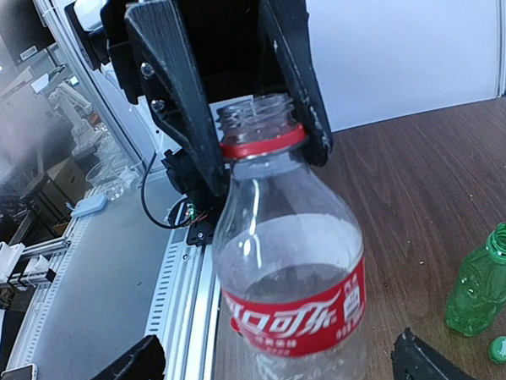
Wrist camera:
Q: If the small green cap near (x=502, y=347) tows the bottle near (x=288, y=249) behind it, which way is the pair heading in the image, left or right?
A: Right.
Q: Trimming a strip off just one side edge, which side, right or left, would you crop to cut out the bottle near (x=288, y=249) but keep the small green cap near (x=502, y=347)?
A: Left.
